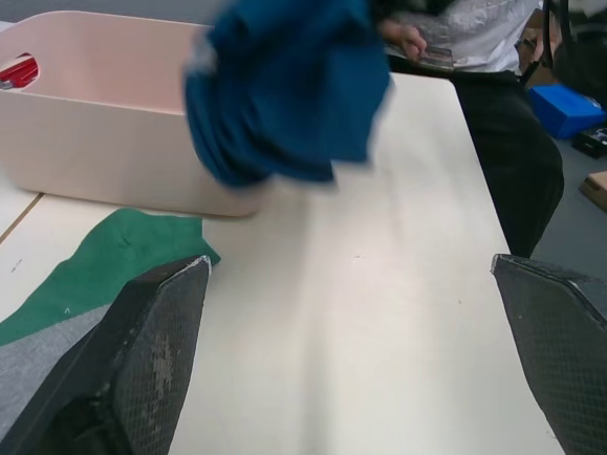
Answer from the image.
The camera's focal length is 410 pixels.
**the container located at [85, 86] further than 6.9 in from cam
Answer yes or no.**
yes

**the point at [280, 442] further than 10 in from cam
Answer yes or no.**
no

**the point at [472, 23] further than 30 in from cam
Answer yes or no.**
yes

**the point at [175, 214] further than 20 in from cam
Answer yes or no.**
no

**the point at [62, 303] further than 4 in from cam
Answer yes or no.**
yes

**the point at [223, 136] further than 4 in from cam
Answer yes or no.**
yes

